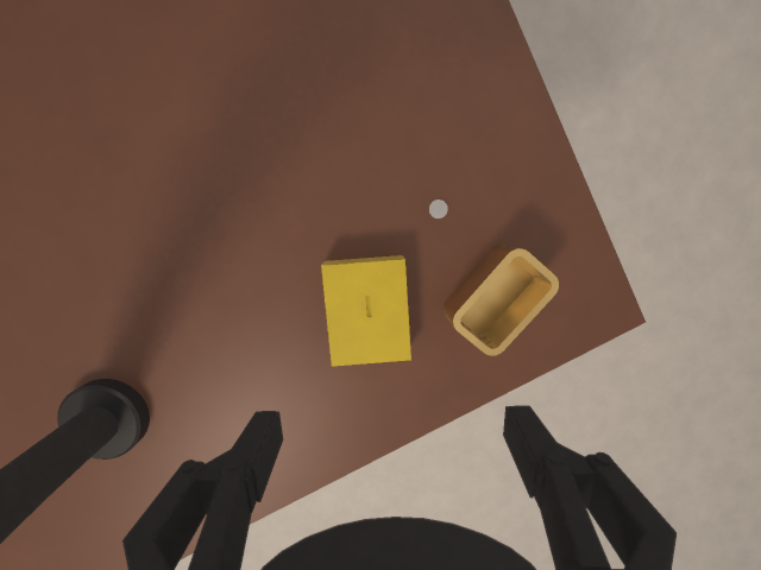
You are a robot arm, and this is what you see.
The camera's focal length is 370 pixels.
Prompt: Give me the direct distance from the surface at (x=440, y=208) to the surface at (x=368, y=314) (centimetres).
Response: 13.5 cm

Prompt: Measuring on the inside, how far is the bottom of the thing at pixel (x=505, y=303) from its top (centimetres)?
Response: 4.4 cm

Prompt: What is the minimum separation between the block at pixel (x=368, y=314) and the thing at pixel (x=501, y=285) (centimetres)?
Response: 4.2 cm

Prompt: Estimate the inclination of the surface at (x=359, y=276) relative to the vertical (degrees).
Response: 90°

